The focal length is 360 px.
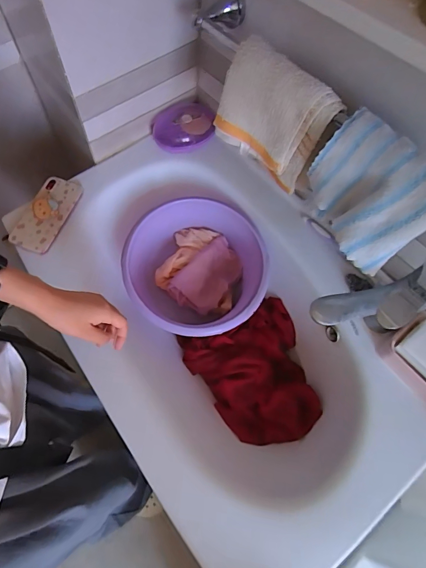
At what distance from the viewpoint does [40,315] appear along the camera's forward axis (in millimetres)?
421

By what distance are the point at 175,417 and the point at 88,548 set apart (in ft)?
2.73

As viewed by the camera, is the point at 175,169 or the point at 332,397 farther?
the point at 175,169

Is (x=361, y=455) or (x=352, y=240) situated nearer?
(x=352, y=240)

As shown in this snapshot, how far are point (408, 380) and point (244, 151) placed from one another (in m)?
0.40

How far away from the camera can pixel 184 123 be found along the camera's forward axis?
668mm

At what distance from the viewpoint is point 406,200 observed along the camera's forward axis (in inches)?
15.00

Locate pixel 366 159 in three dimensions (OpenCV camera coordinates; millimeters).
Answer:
(166, -139, 396)

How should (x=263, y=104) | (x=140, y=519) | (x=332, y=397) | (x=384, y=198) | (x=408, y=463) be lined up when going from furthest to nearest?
(x=140, y=519), (x=332, y=397), (x=408, y=463), (x=263, y=104), (x=384, y=198)

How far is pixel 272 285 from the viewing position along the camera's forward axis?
2.280 ft

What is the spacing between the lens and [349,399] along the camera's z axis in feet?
1.95

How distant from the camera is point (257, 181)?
2.248ft

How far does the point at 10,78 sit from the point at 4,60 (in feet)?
0.15

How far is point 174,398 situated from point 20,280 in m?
0.32

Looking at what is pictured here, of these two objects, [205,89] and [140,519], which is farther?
[140,519]

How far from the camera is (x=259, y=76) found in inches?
17.35

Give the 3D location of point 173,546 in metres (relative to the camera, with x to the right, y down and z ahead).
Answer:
(-0.122, 0.743, 1.126)

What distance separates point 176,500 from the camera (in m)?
0.50

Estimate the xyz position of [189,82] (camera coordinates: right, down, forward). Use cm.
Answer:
(-4.8, -41.1, 68.3)

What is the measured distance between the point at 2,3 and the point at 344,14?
656 millimetres

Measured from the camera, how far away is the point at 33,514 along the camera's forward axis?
1.504 ft

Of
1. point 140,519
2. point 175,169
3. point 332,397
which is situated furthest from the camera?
point 140,519

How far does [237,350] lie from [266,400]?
93 millimetres
